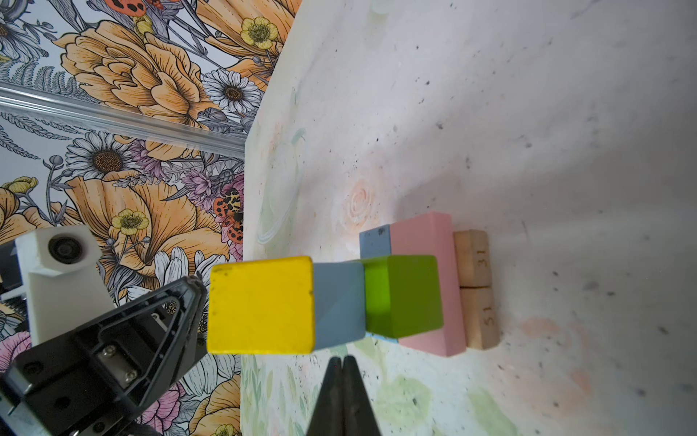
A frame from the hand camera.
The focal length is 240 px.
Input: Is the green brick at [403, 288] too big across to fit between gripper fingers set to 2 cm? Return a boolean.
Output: true
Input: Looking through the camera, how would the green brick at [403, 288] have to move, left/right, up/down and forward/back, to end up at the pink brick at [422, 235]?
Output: right: 1.4 cm, up: 1.9 cm, forward: 2.1 cm
